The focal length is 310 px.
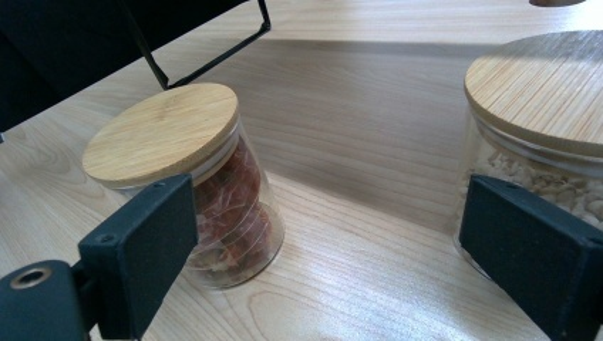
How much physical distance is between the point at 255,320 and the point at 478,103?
13.0 cm

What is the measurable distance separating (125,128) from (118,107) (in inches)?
11.76

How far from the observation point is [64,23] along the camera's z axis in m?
1.00

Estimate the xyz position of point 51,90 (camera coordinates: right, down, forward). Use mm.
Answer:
(-829, -270, 1023)

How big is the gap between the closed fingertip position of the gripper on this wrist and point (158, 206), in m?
0.06

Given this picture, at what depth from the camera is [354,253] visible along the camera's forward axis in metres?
0.16

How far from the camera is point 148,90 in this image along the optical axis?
0.40m

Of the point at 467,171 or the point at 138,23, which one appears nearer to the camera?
the point at 467,171

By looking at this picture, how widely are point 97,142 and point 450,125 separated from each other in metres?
0.21

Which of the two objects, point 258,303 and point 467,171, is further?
point 258,303

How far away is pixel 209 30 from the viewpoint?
554mm

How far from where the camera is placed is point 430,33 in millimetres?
332

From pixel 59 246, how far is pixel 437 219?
0.825 feet

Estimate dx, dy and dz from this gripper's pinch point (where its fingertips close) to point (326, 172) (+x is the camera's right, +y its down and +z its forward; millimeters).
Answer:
(9, -7, 97)

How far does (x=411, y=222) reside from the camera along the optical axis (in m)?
0.17

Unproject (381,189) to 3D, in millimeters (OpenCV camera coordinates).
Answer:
(49, 11, 187)

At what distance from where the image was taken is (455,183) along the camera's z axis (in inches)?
6.95

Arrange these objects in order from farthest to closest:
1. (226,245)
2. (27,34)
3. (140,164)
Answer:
(27,34)
(226,245)
(140,164)

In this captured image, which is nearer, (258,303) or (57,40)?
(258,303)

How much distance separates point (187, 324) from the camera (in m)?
0.15

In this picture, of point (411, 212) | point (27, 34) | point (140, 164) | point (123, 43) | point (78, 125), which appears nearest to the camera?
point (140, 164)

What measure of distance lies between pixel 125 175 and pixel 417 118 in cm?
19.5

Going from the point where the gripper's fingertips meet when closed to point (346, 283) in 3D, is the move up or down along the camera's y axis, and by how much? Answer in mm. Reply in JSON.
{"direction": "down", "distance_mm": 46}

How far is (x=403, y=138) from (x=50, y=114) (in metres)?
0.47

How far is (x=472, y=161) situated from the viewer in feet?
0.38

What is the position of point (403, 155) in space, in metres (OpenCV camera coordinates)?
(0.068, -0.010, 0.204)

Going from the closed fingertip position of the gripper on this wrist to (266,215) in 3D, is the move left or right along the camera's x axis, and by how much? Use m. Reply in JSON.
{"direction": "left", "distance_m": 0.026}
